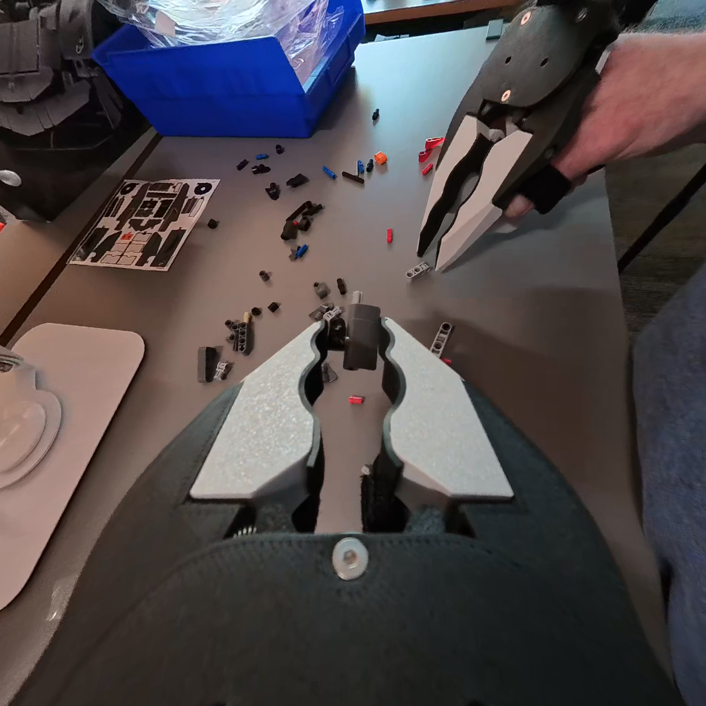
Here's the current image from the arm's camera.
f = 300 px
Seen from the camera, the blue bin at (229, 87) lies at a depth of 35.3 centimetres.
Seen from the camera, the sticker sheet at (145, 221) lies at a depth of 37.7 centimetres.
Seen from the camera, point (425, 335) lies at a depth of 24.0 centimetres.
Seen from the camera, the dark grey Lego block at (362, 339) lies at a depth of 13.6 centimetres.
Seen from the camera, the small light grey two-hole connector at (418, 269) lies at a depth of 26.2 centimetres.
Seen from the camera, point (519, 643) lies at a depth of 4.1 centimetres.
